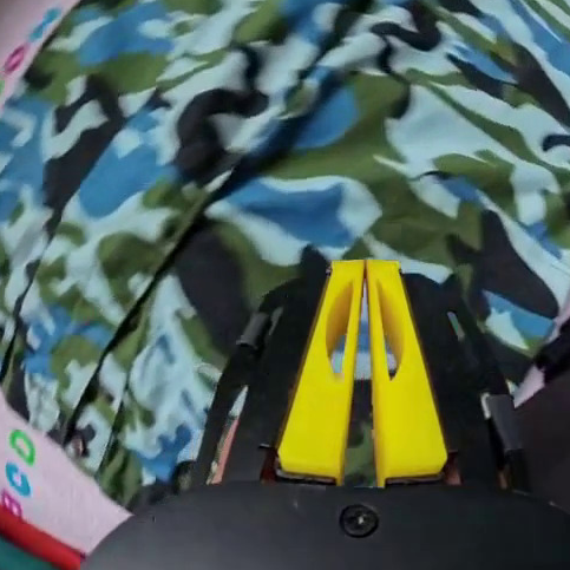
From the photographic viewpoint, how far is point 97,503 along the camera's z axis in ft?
0.995

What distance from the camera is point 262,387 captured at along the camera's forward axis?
0.080 metres

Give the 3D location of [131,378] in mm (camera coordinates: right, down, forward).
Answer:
(-135, 80, 272)

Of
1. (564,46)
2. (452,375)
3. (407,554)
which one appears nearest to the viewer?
(407,554)

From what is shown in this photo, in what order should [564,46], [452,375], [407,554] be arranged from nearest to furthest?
1. [407,554]
2. [452,375]
3. [564,46]

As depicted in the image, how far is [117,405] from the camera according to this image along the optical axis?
277mm

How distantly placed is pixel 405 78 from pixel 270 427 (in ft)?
0.978

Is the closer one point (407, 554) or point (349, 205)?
point (407, 554)

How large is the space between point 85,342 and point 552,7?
62.6cm

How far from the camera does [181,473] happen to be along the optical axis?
0.277 m

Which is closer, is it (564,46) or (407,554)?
(407,554)

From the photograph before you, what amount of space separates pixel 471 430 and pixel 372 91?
0.895ft

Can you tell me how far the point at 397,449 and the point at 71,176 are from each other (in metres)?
0.319

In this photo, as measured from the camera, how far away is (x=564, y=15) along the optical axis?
0.221m

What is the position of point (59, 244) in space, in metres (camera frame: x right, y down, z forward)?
(-0.202, -0.032, 0.263)

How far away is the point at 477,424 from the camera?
6.3cm

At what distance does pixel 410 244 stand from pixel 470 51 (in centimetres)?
21.4

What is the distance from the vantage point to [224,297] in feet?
0.851

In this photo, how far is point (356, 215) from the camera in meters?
0.257

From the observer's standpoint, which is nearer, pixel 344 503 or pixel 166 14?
pixel 344 503

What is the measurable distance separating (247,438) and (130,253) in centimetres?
22.4

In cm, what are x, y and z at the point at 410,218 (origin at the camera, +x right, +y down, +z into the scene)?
(10.2, -5.4, 25.6)

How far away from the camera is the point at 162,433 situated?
0.909 ft
